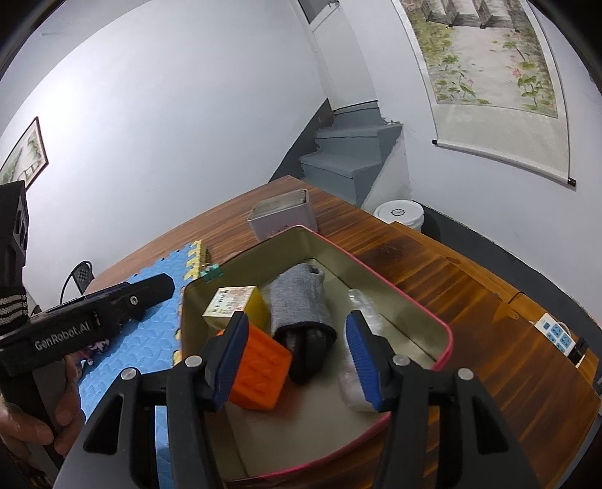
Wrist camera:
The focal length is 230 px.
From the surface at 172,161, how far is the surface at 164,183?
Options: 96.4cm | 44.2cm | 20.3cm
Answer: 20.3cm
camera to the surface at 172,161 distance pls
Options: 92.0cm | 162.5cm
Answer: 162.5cm
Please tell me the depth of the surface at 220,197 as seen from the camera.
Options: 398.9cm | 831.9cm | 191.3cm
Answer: 191.3cm
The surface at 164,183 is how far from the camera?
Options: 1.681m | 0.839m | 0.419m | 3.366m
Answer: 1.681m
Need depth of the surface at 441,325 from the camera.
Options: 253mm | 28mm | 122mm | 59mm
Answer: 122mm
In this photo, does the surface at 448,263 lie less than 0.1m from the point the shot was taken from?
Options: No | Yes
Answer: No
